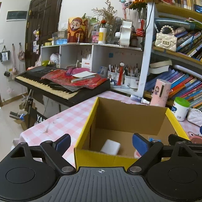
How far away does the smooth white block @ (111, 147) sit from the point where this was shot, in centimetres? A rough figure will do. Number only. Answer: 29
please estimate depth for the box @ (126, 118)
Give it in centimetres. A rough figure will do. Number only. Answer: 37
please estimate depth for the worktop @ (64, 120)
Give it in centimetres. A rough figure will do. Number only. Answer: 43
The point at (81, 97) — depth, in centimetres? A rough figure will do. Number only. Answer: 60
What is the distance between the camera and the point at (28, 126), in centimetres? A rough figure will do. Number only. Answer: 122
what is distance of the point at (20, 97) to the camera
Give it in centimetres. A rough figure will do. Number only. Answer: 213
